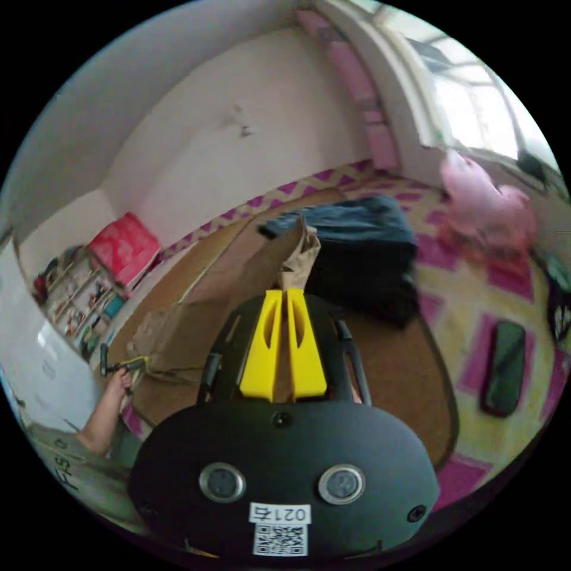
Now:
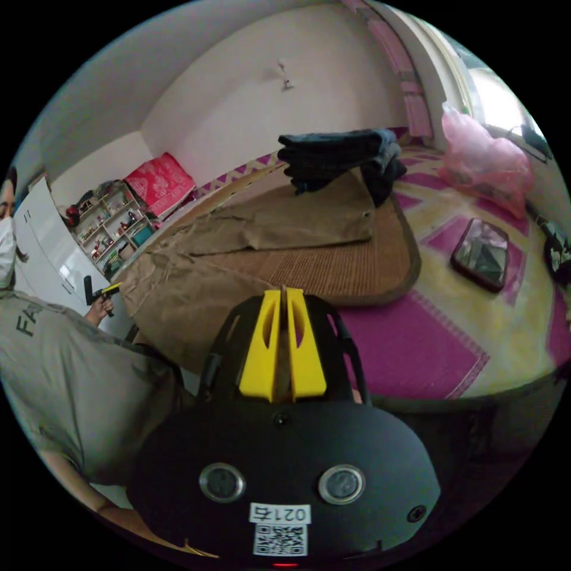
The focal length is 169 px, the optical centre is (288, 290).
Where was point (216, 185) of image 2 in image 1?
[182, 245]
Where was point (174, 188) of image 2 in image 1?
[140, 253]
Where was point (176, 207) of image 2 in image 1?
[144, 273]
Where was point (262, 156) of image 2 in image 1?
[226, 212]
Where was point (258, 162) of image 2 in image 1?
[223, 218]
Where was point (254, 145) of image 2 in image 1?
[217, 200]
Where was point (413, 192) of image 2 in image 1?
[425, 271]
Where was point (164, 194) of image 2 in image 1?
[130, 260]
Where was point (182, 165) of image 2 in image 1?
[146, 225]
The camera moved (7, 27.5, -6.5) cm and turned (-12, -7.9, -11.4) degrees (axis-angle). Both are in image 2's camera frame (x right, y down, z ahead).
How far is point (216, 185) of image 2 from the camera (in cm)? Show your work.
In image 1: (182, 245)
Lens distortion: too large to triangulate
Estimated depth ≈ 239.5 cm
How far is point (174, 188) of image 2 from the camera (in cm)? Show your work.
In image 1: (140, 253)
Lens distortion: too large to triangulate
Estimated depth ≈ 226.7 cm
